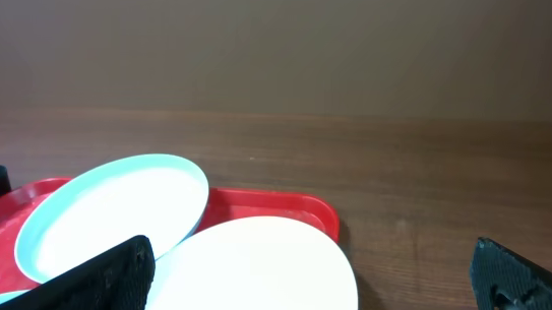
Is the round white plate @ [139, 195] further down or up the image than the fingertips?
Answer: The round white plate @ [139, 195] is further up in the image.
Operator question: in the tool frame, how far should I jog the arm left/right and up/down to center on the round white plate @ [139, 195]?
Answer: Shift 21 cm to the left and 16 cm down.
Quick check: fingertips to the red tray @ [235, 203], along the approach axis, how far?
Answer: Approximately 25 cm.
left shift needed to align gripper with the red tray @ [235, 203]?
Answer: yep
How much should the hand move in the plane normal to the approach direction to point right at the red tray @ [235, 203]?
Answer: In the gripper frame, pointing the fingers straight at the red tray @ [235, 203] calls for a shift of 9 cm to the left and 17 cm down.
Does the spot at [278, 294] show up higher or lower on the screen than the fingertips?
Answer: The spot at [278, 294] is lower in the photo.
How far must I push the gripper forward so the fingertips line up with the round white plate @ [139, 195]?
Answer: Around 26 cm forward.
